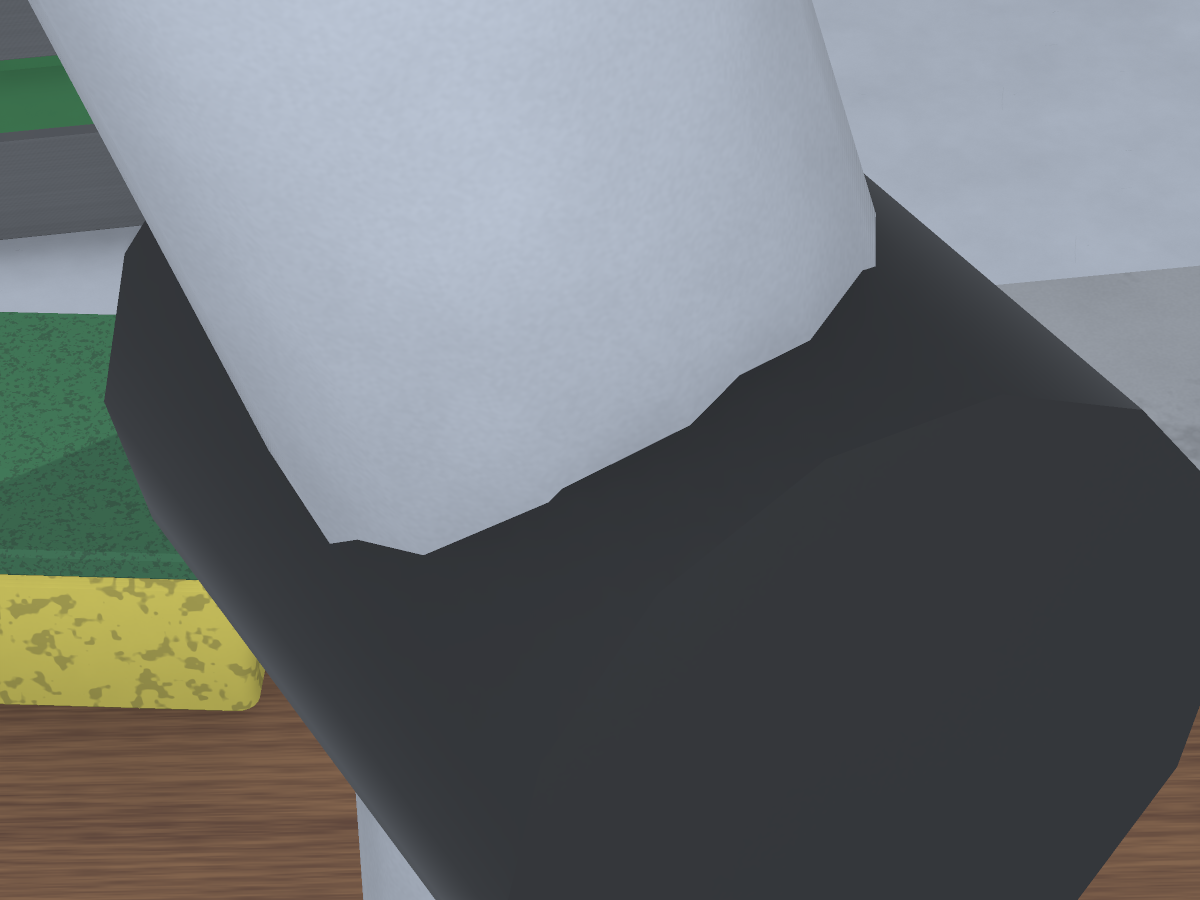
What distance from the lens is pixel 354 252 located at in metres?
0.279

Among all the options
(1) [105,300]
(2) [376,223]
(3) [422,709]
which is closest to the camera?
(2) [376,223]

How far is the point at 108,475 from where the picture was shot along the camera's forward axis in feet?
1.898

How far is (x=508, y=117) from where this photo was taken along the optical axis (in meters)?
0.269

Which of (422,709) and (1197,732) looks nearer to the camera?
(422,709)

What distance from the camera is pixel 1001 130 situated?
6.666 ft

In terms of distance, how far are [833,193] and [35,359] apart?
32.8 centimetres

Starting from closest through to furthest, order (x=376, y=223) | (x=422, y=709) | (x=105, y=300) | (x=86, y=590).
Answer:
1. (x=376, y=223)
2. (x=422, y=709)
3. (x=86, y=590)
4. (x=105, y=300)

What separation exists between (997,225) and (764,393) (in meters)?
1.669

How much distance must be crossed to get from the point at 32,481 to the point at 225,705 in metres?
0.054

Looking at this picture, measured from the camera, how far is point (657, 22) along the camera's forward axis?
273 millimetres

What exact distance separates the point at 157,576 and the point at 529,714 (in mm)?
276

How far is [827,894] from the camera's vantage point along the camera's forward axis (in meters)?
0.329

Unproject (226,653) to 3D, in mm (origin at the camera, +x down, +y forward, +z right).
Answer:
(37, 574, -68)

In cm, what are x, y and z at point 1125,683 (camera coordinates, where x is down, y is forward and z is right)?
(2.5, 33.6, 5.6)

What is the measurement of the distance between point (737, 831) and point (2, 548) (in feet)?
0.905

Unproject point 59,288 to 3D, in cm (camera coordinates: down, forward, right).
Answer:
(-9.7, 189.7, -32.5)

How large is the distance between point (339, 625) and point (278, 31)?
0.275 feet

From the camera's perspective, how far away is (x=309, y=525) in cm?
32.8

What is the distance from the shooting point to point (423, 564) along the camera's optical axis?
312mm

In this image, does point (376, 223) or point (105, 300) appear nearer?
point (376, 223)

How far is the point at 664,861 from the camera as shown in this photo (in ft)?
1.022
